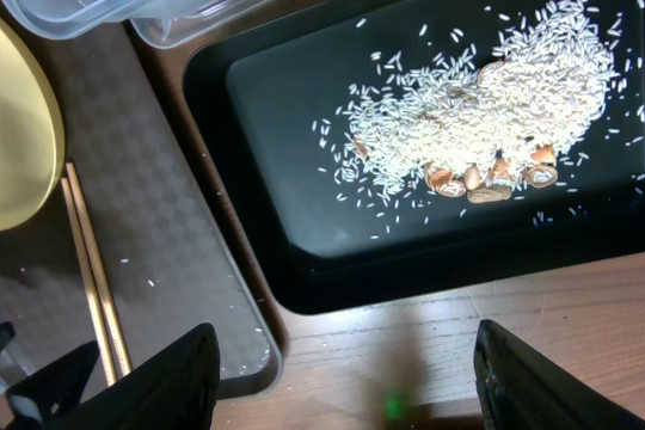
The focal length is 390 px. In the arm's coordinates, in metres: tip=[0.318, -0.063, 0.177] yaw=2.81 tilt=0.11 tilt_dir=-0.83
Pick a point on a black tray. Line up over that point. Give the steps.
Black tray: at (266, 79)
Where the gripper would land: (367, 165)
Gap right in the image: about -0.068 m
Gap up in the image: about 0.056 m
Image right, in the arm's axes = (cos(yaw), sin(yaw)) = (cos(2.81), sin(2.81)) = (-0.946, 0.326)
Image up, in the arm's axes = (-sin(yaw), cos(yaw)) = (-0.326, -0.946)
Move = gap right * image right + gap up * image up = -0.068 * (-0.946, 0.326) + 0.056 * (-0.326, -0.946) = (0.046, -0.075) m
Goal = tip + move = (0.318, -0.063) + (0.046, -0.075) = (0.364, -0.138) m
Distance to move = sqrt(0.046^2 + (-0.075)^2) = 0.088 m
Lined up before moving (within 0.02 m)? 0.088 >= 0.02, so no
